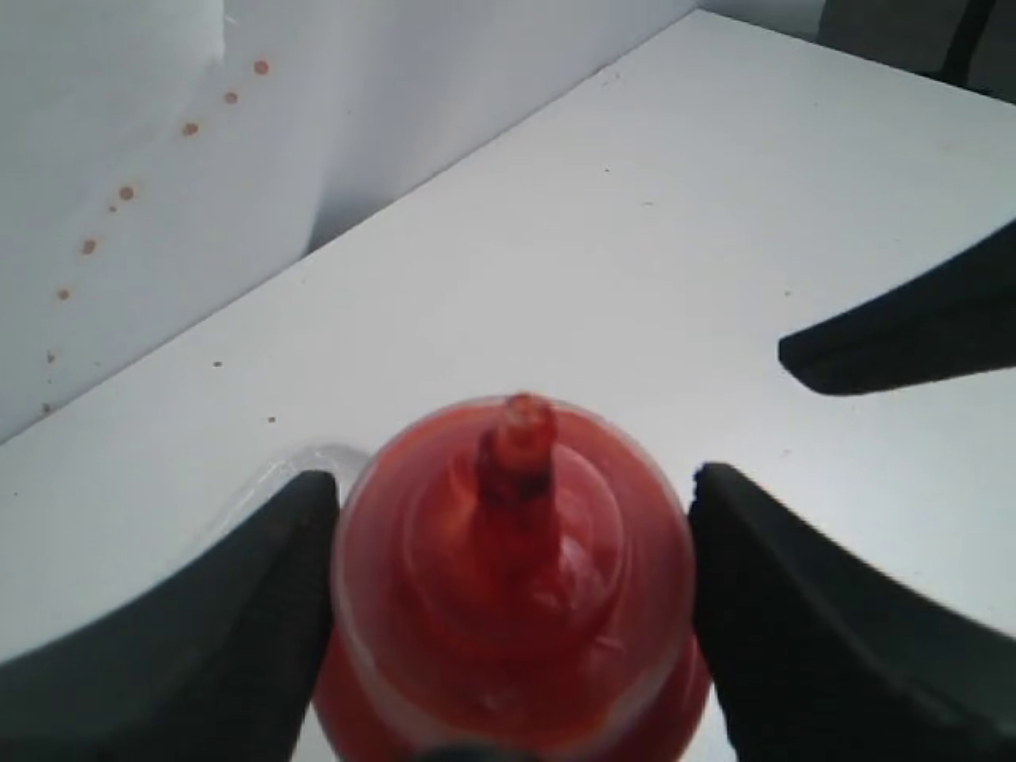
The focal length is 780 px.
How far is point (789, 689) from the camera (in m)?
0.085
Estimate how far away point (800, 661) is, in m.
0.082
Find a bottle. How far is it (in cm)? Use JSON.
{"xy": [508, 589], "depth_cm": 9.3}
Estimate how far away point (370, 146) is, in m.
0.486
